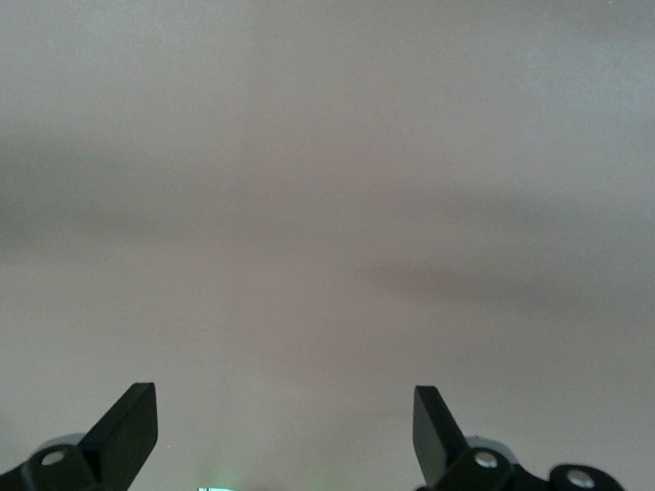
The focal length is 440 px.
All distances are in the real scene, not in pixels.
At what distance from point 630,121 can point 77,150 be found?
2.033 ft

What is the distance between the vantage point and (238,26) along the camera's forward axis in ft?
1.465

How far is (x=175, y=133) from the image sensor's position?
48.6 cm

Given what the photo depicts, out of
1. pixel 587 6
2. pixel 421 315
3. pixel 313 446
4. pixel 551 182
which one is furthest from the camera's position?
pixel 313 446

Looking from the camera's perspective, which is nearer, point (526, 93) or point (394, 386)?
point (526, 93)

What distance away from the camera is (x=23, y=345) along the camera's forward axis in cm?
58.7

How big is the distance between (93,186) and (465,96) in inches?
17.22

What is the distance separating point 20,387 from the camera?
0.611 meters

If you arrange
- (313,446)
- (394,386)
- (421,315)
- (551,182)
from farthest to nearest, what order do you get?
(313,446)
(394,386)
(421,315)
(551,182)

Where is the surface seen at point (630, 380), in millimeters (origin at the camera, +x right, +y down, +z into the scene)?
(406, 181, 591)

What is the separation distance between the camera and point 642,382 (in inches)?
23.27

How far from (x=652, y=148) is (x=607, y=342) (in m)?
0.249

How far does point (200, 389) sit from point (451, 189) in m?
0.428

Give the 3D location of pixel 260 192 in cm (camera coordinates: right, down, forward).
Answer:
(-7.8, -6.2, 50.8)

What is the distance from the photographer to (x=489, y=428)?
2.041ft

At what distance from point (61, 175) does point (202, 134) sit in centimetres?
17.9

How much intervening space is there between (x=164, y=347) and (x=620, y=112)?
2.019 feet

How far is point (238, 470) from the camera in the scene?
2.158 ft

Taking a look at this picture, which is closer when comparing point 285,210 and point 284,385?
point 285,210

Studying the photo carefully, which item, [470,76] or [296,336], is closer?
[470,76]

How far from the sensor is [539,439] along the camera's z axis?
0.628 metres

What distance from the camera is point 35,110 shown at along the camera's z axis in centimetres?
47.8

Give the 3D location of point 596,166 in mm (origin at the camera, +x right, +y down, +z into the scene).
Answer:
(303, -89, 492)
